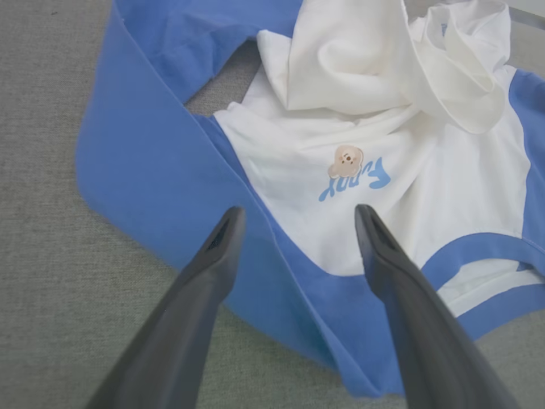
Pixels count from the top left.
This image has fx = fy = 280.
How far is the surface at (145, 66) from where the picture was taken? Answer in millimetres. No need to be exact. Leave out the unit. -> 130
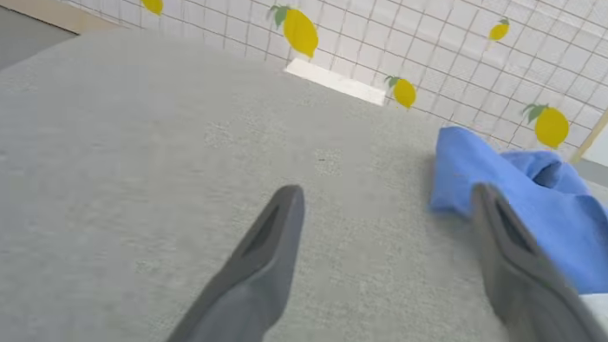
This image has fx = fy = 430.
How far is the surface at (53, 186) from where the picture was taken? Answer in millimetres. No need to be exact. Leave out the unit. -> 263
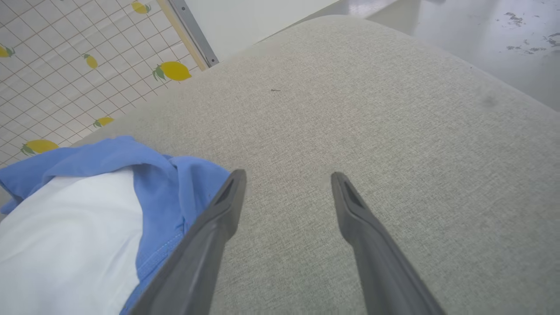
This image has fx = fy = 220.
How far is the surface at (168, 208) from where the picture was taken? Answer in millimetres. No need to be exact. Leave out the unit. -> 166
